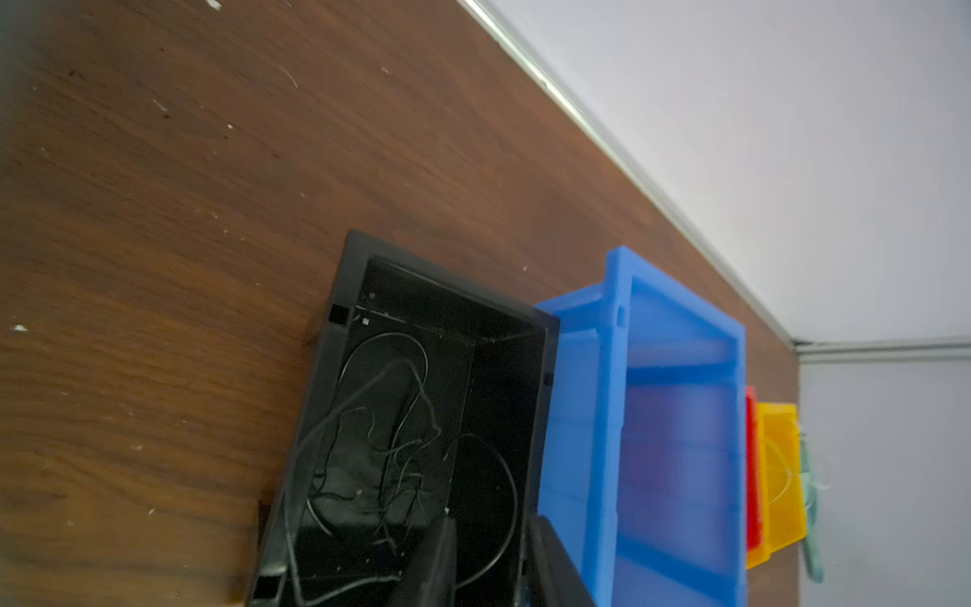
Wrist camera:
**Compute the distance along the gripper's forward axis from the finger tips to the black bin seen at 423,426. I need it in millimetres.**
roughly 112 mm

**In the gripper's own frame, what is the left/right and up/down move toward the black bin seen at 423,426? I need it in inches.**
left 1.6 in, down 2.7 in

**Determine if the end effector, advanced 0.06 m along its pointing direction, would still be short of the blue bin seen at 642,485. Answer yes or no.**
yes

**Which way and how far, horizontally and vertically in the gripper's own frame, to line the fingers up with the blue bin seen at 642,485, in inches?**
right 5.1 in, down 5.8 in

